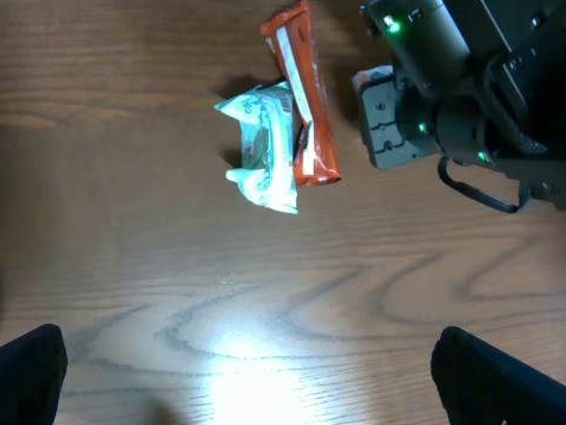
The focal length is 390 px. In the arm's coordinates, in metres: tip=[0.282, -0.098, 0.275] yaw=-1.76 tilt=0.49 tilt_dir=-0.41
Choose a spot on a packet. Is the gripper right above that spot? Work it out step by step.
Packet: at (261, 108)
Going straight down, the gripper lands at: (210, 253)
Error right in the picture ≈ 0.040 m
Error up in the picture ≈ 0.130 m
Picture right, in the arm's axes = (cos(yaw), sin(yaw)) = (cos(-1.76), sin(-1.76)) = (-0.188, -0.982)
Picture up, in the arm's axes = (-sin(yaw), cos(yaw)) = (0.982, -0.188)
Move = error right * picture right + error up * picture up = 0.040 * (-0.188, -0.982) + 0.130 * (0.982, -0.188) = (0.120, -0.064) m
New position = tip + move = (0.282, -0.098) + (0.120, -0.064) = (0.402, -0.162) m
Distance to move = sqrt(0.120^2 + (-0.064)^2) = 0.136 m
Lined up (within 0.02 m)? 0.136 >= 0.02, so no
